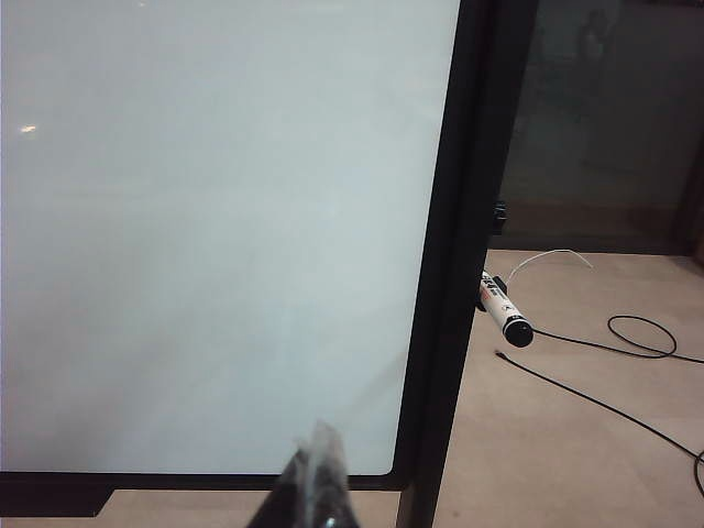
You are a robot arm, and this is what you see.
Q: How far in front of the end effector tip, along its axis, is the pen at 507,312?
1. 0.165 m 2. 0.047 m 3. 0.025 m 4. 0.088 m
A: 1
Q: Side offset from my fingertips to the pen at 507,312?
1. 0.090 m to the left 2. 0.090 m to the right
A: 2
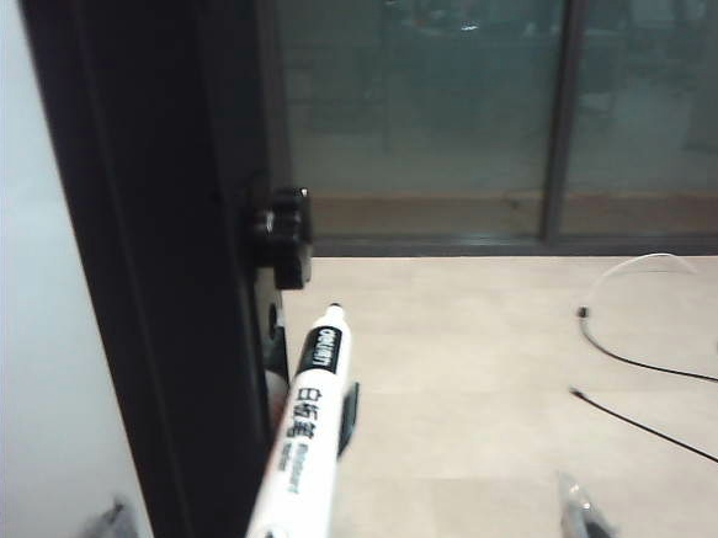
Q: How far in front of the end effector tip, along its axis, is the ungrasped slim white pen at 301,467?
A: 0.019 m
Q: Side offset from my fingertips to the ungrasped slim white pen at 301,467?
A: 0.012 m to the left
